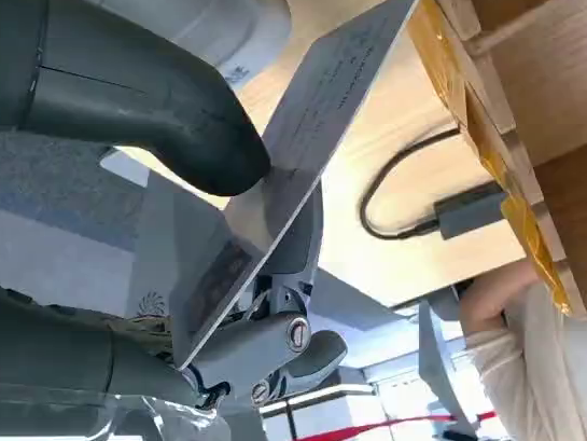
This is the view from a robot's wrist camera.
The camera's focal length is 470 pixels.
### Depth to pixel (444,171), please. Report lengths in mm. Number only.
352

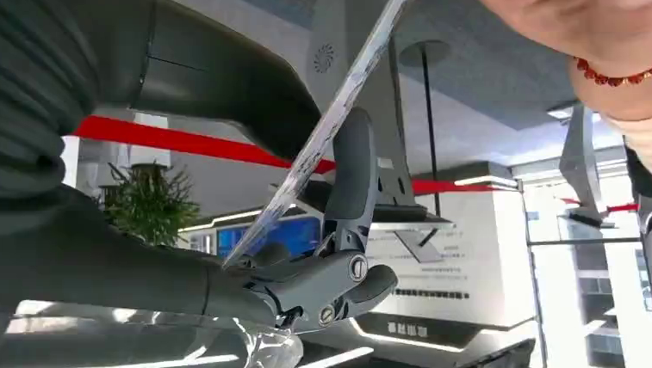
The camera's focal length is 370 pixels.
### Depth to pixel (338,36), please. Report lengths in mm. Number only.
1128

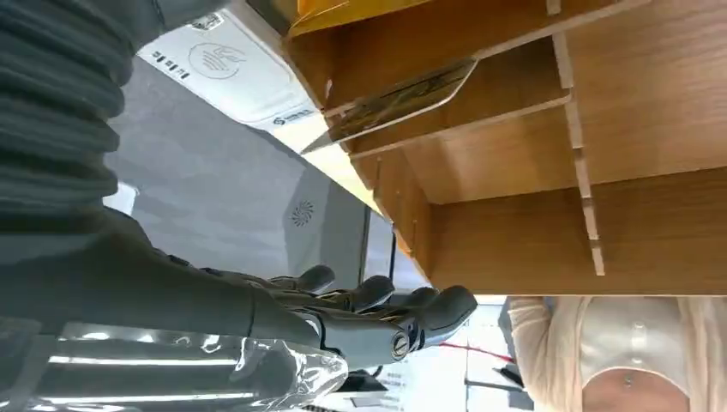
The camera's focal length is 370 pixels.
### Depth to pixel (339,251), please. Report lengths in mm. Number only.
1243

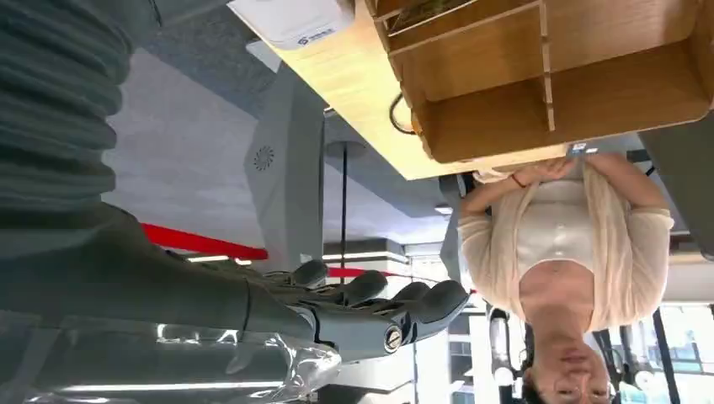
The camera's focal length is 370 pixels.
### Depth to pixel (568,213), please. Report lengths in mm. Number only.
931

